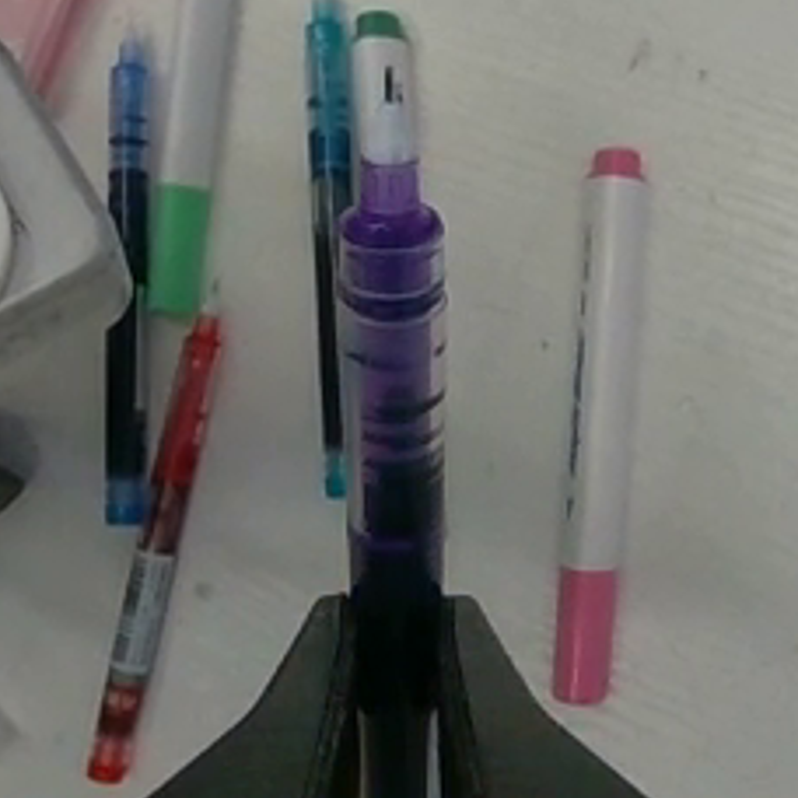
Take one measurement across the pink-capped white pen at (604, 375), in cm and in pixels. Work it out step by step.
Real size ~ 12.4 cm
Edge pixels: (583, 706), (620, 147)
Apparent size = sqrt((620 - 583)**2 + (706 - 147)**2) = 560 px
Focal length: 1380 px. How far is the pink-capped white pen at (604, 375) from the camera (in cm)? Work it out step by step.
Distance from the camera = focal length * real size / apparent size = 1380 * 12.4 / 560 = 30.6 cm
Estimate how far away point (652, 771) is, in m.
0.309
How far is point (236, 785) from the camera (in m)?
0.093
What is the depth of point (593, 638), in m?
0.305
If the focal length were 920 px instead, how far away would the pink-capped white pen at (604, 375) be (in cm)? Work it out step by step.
Distance from the camera = focal length * real size / apparent size = 920 * 12.4 / 560 = 20.4 cm
